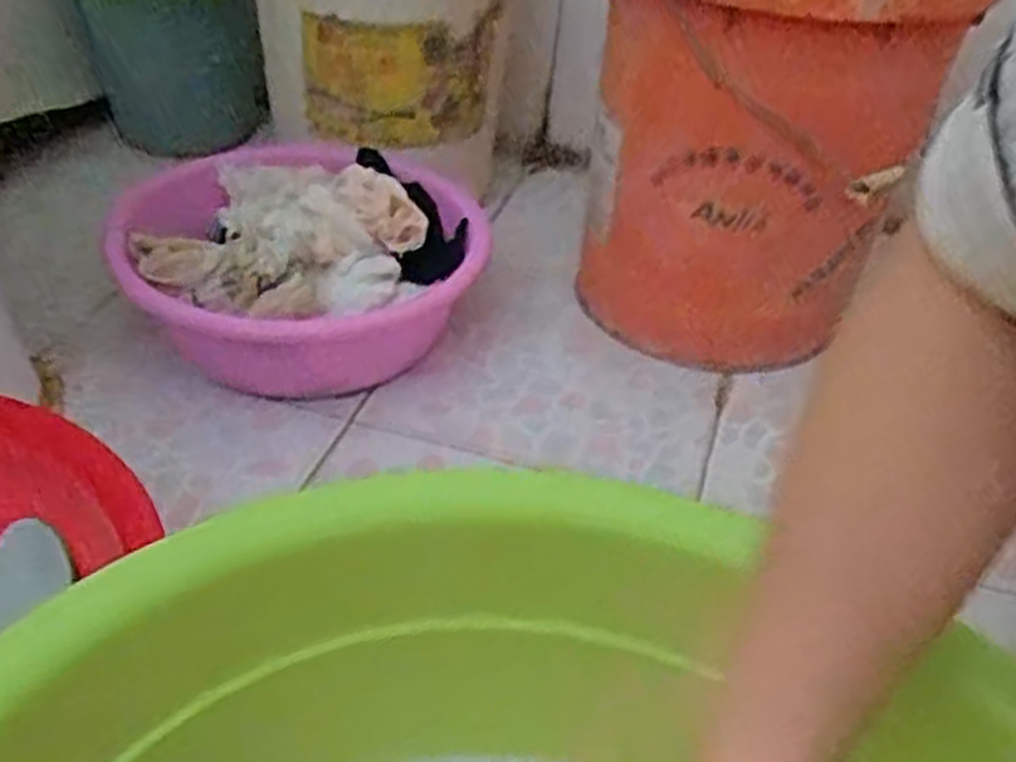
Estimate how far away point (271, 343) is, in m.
0.806
